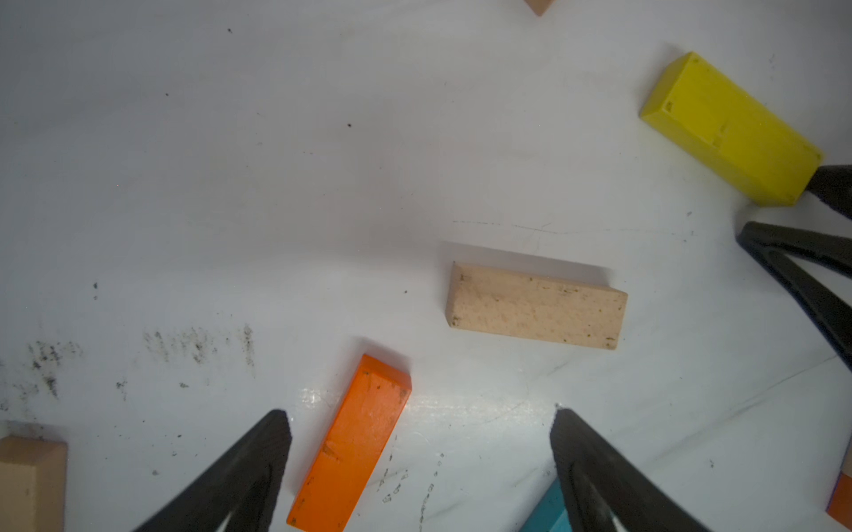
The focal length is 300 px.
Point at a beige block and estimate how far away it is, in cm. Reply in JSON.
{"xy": [501, 302], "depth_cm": 14.5}
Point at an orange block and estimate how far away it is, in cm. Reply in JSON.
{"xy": [380, 389], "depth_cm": 14.7}
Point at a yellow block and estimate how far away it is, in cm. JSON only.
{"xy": [699, 109], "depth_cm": 13.9}
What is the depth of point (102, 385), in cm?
15.1
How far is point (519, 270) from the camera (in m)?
0.158
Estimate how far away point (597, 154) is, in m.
0.152
